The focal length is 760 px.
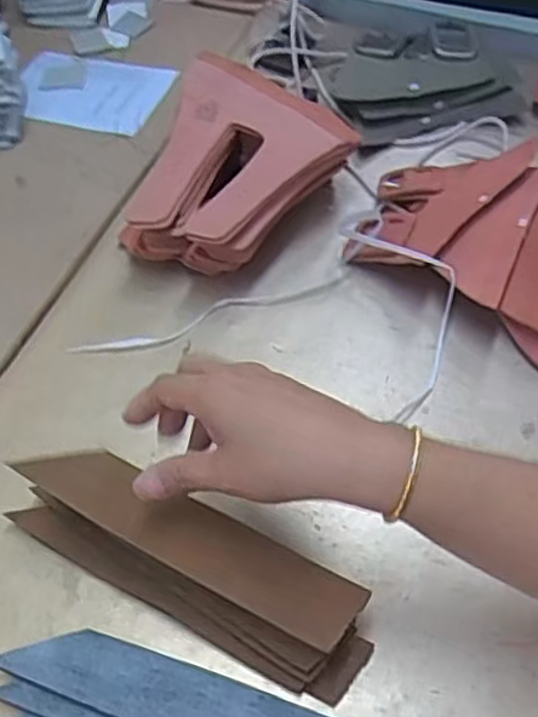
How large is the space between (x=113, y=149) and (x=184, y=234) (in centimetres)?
18.2

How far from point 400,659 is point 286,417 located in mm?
160

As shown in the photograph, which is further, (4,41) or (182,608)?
(4,41)

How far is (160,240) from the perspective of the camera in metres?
0.551

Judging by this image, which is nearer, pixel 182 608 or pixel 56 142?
pixel 182 608

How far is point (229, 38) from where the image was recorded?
2.640 ft

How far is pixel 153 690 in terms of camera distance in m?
0.390

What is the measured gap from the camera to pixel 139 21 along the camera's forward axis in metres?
0.799

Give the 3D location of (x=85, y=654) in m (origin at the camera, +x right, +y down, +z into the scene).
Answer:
(-0.098, 0.159, 0.404)

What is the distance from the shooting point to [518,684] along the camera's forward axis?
15.75 inches

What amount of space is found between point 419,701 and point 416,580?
0.218 ft

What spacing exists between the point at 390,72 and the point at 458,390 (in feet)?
1.031

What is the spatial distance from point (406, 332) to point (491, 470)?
0.207 meters

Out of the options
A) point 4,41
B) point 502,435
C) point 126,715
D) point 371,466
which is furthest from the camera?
point 4,41

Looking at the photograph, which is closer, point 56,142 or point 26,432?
point 26,432

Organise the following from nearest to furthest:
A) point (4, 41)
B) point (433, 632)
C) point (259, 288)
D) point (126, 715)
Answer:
point (126, 715) < point (433, 632) < point (259, 288) < point (4, 41)

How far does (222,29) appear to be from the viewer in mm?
805

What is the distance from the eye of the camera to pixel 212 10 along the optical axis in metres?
0.804

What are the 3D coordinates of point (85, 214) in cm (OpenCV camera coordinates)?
(-15.0, -11.7, 62.1)

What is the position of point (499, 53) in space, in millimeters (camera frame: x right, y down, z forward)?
(210, -277, 700)

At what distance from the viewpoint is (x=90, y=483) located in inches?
16.46

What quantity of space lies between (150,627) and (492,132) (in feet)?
1.650

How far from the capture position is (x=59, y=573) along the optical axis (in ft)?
1.448
